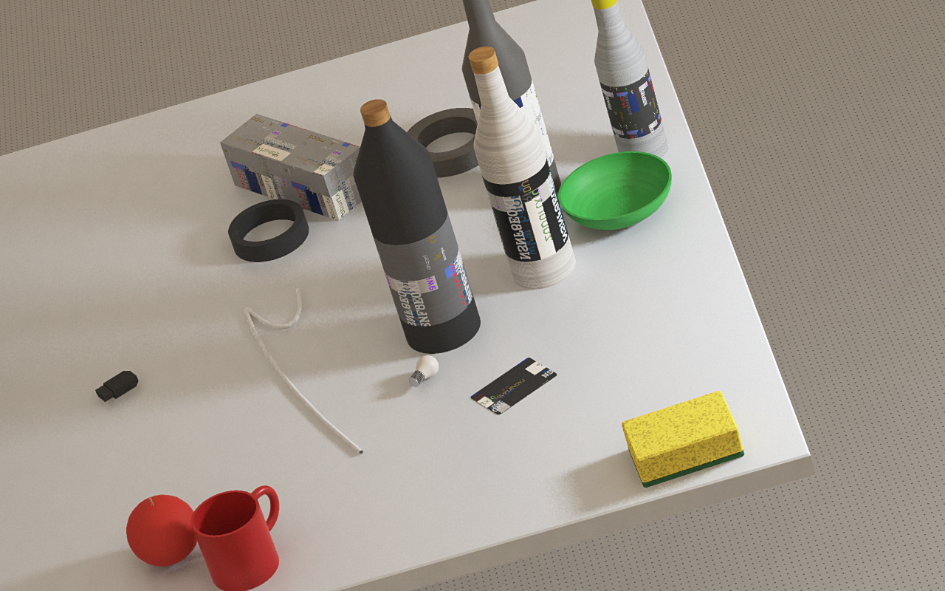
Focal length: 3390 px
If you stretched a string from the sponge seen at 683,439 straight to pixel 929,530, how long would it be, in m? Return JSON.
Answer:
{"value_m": 1.28}
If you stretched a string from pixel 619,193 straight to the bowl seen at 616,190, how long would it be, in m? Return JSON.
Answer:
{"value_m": 0.01}
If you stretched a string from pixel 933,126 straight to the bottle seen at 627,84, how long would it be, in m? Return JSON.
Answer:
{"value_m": 1.66}
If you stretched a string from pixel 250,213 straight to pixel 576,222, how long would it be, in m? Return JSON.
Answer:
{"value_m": 0.42}
